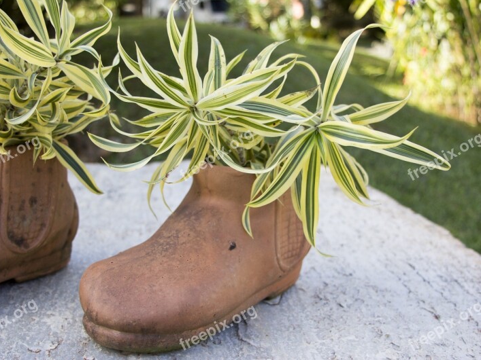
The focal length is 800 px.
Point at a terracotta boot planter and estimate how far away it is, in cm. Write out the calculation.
Pixel: (194, 268)
Endpoints: (86, 329), (292, 209)
Span in the image = √((292 − 86)² + (329 − 209)²) = 238 px
True span ≈ 24.4 cm
Depth = focal length × true span ÷ span in the image = 800 × 24.4 ÷ 238 = 82.0 cm
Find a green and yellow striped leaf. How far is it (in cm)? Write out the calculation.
Pixel: (311, 193)
Endpoints: (309, 242), (313, 138)
Span in the image = √((313 − 309)² + (242 − 138)²) = 104 px
True span ≈ 10.7 cm
Depth = focal length × true span ÷ span in the image = 800 × 10.7 ÷ 104 = 82.3 cm
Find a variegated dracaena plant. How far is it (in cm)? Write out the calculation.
Pixel: (267, 123)
Endpoints: (118, 96), (447, 166)
Span in the image = √((447 − 118)² + (166 − 96)²) = 336 px
True span ≈ 33.9 cm
Depth = focal length × true span ÷ span in the image = 800 × 33.9 ÷ 336 = 80.7 cm
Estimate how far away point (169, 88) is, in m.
0.789
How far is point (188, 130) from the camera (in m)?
0.820
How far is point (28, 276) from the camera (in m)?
0.918
